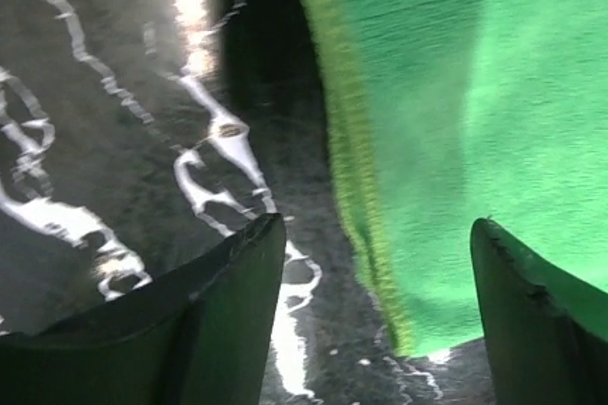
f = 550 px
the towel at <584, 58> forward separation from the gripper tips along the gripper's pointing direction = 3.4 cm
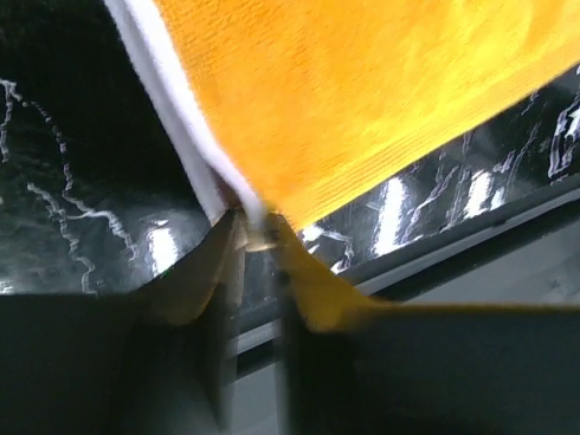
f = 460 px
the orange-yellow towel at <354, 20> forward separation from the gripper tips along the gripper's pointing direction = 3.5 cm
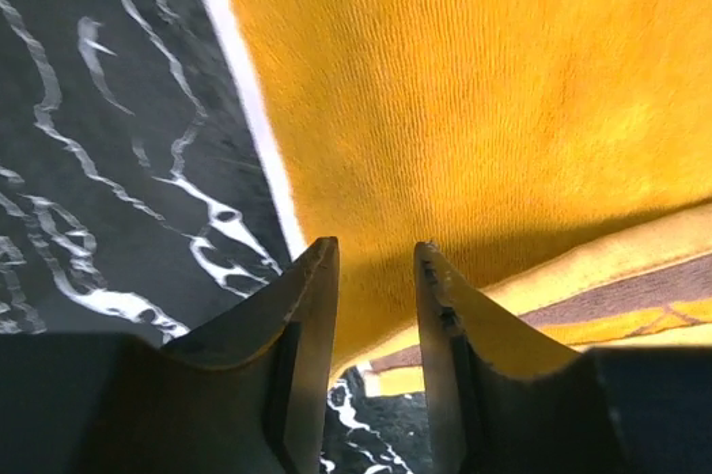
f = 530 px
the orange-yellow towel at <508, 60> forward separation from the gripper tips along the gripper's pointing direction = 3.6 cm
